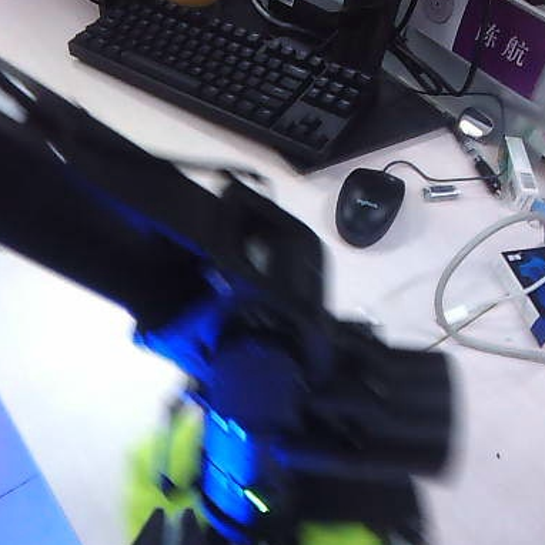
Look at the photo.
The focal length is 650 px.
> Is the arm less likely to bump nearby things while moving the black keyboard at (270,89) than while moving the black mouse?
no
> Comparing the black keyboard at (270,89) with the black mouse, is it an error to call the black keyboard at (270,89) the larger one?
no
> Is the black mouse closer to the left or right edge of the photo?
right
> Which way should the gripper drift, left or right, to steer clear of the black mouse?
left
